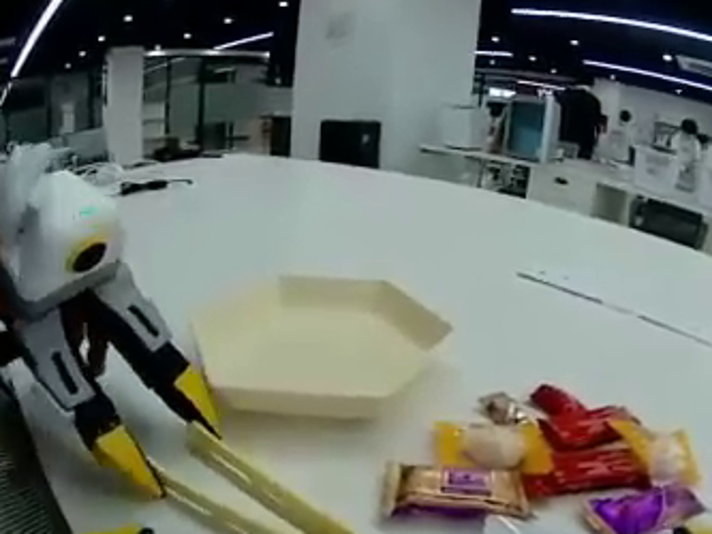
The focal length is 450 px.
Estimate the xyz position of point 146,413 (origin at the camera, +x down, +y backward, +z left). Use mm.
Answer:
(100, -294, 157)

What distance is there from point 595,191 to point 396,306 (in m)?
2.200

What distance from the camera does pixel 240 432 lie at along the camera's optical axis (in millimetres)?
281

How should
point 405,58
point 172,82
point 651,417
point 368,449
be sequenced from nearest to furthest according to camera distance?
1. point 368,449
2. point 651,417
3. point 405,58
4. point 172,82

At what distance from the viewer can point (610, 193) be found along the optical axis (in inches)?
93.23

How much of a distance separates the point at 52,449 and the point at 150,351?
0.114 metres

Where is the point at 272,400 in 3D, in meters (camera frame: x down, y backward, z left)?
(0.084, -0.278, 0.055)

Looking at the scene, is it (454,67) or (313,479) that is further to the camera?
(454,67)

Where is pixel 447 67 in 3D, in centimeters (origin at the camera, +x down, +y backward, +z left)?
(-159.8, -326.4, -66.6)

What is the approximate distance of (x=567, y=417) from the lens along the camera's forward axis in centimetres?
27.6

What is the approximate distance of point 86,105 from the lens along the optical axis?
17.149 ft

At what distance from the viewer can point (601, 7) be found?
151.80 inches

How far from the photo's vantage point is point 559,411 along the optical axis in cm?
29.4

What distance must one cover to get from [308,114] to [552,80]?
4304 millimetres

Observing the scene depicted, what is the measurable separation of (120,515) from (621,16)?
18.026 feet

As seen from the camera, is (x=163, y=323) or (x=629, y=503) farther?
(x=163, y=323)

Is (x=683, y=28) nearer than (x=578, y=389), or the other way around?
(x=578, y=389)

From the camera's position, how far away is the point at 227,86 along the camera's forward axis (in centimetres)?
617.2

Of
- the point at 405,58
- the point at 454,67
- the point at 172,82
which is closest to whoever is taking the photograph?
the point at 405,58

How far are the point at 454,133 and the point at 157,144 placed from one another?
480.1 cm

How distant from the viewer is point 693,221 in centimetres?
257.4

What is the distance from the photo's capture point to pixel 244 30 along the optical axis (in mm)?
5549

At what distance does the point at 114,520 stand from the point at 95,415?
0.199ft
